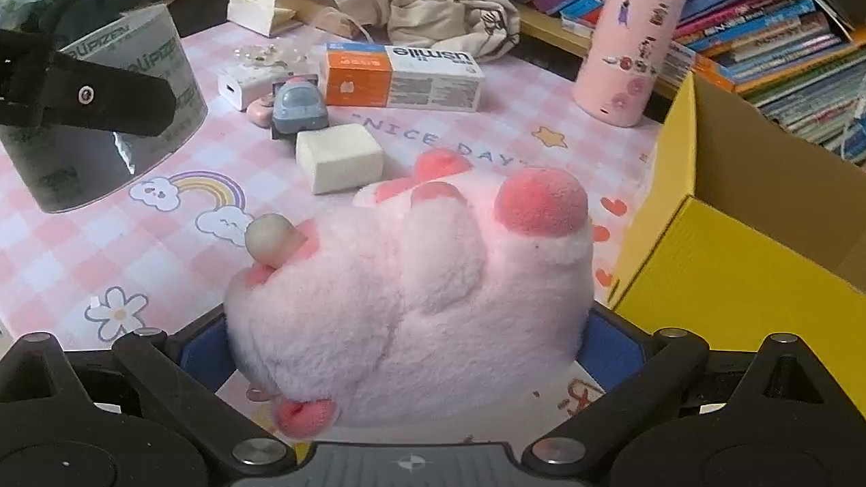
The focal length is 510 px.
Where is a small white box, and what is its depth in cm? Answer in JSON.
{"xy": [343, 157], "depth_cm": 35.1}
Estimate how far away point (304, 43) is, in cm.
55.1
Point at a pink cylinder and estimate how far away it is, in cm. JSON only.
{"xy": [643, 6], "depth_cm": 45.2}
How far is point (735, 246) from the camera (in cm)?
21.7
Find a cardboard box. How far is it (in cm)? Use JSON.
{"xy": [757, 234], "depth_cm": 20.8}
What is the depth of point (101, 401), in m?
0.08
